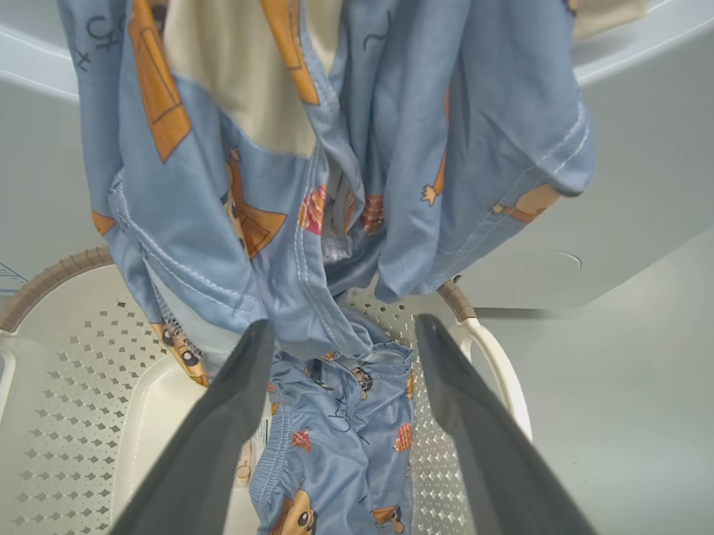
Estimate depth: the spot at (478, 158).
13.0 cm
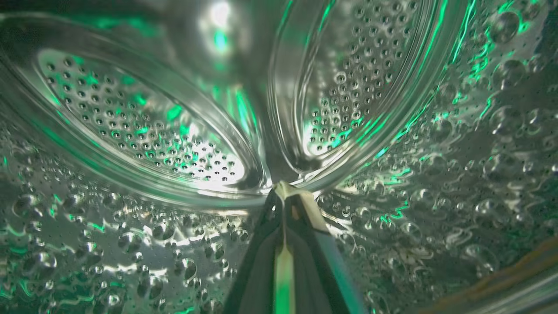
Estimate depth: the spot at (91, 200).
26.7 cm
